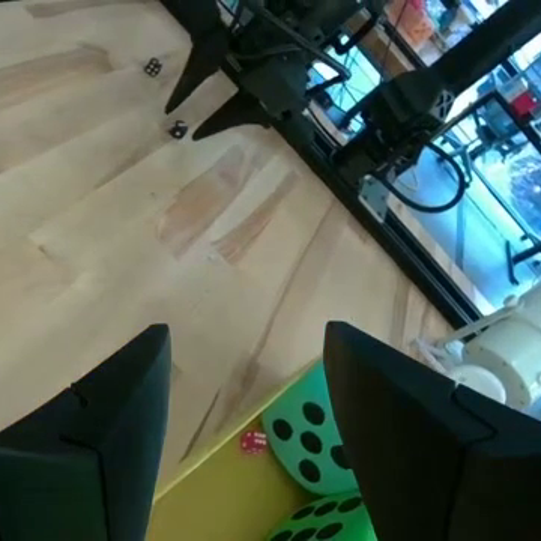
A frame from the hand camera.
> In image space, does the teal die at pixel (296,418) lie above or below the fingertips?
In the image, the teal die at pixel (296,418) is below the fingertips.
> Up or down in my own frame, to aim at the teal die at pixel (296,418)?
For the jaws to point directly at the teal die at pixel (296,418), the camera frame direction is down.
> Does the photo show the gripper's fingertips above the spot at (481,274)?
No.
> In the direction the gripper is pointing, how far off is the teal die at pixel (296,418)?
To be level with the teal die at pixel (296,418), the gripper must still advance 7.3 inches.
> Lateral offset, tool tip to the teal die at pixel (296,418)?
Measured sideways from the fingers, the position of the teal die at pixel (296,418) is 1.9 inches to the right.
